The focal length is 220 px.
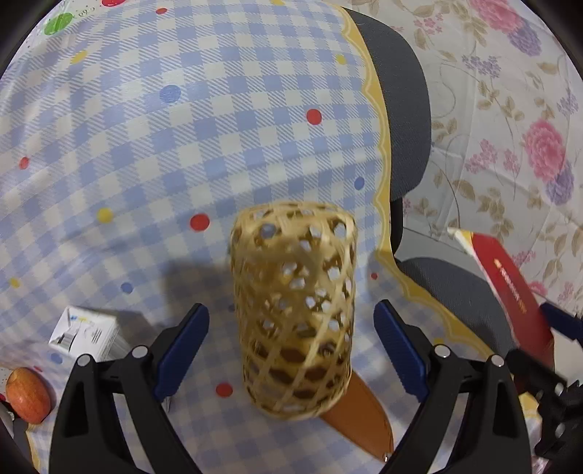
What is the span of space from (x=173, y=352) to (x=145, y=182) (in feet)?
0.37

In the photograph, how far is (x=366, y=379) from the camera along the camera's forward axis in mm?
168

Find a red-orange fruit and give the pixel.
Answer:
(27, 394)

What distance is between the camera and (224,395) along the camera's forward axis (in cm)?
15.3

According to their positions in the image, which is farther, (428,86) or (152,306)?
(428,86)

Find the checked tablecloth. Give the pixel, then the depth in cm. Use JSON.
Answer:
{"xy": [182, 146], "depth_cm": 12.9}

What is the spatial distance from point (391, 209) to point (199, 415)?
12.98 inches

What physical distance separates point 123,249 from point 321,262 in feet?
0.47

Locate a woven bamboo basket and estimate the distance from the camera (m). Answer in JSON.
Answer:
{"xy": [293, 310], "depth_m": 0.103}

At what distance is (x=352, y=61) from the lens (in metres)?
0.17

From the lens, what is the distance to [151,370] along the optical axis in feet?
0.20

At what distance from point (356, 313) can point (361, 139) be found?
0.18 m

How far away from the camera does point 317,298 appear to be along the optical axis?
10.2cm

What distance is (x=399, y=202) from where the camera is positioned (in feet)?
0.94

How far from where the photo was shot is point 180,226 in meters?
0.15

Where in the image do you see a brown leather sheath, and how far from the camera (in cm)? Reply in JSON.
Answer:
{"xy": [364, 427], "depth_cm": 12.7}

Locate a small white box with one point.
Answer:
(86, 335)

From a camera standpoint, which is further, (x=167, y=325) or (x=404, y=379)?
(x=167, y=325)

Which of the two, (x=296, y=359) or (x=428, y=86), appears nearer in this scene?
(x=296, y=359)

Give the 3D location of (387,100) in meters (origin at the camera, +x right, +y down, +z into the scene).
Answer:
(0.108, -0.163, 0.197)

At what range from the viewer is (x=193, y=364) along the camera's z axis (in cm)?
18.1

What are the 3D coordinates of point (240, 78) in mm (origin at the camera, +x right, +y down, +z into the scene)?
(-38, -126, 131)
